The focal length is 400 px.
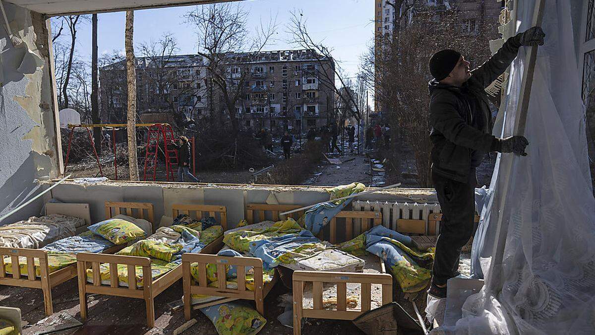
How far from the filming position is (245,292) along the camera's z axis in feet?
11.0

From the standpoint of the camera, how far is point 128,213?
17.4 feet

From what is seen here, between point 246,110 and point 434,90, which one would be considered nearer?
point 434,90

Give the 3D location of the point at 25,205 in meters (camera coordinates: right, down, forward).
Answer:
(-3.64, 0.51, 5.39)

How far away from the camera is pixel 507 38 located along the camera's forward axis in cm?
260

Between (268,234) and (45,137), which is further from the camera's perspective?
(45,137)

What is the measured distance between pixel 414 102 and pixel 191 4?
5.23 meters

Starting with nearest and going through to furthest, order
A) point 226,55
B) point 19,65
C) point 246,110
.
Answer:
point 19,65, point 226,55, point 246,110

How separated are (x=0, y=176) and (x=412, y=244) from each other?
518 cm

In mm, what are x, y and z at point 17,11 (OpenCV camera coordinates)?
(-3813, -2117, 5473)

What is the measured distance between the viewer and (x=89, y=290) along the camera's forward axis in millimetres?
3574

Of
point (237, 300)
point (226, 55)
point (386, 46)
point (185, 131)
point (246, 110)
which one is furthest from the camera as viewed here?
point (246, 110)

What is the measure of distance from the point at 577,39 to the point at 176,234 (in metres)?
3.94

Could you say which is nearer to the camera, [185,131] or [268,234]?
[268,234]

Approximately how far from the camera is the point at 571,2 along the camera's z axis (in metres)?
2.24

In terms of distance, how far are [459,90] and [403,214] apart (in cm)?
207

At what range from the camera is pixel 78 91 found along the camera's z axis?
3447 centimetres

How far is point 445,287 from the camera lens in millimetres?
2689

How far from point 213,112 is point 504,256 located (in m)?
19.3

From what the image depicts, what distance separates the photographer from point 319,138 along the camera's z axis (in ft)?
68.8

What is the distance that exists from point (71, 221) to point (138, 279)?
7.99ft

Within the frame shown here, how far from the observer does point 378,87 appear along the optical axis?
10383 millimetres

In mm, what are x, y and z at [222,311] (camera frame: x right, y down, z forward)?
(-627, 1199, 3357)
